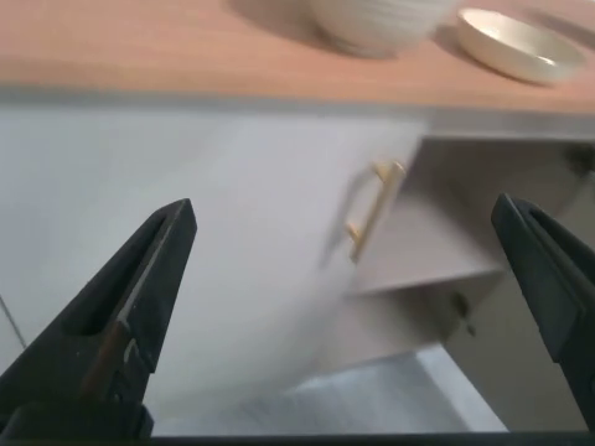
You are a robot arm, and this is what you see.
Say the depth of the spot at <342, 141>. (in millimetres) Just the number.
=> 356
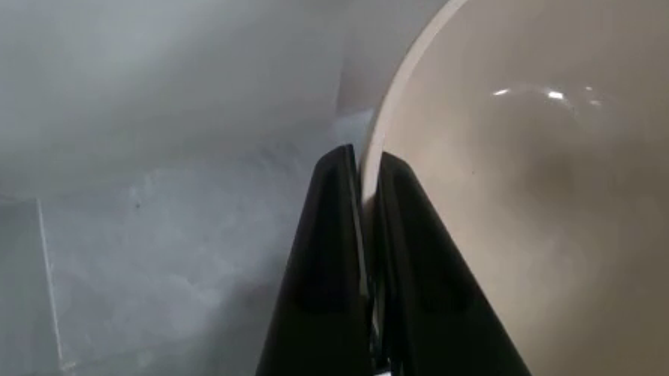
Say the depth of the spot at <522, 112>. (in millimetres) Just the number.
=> 176
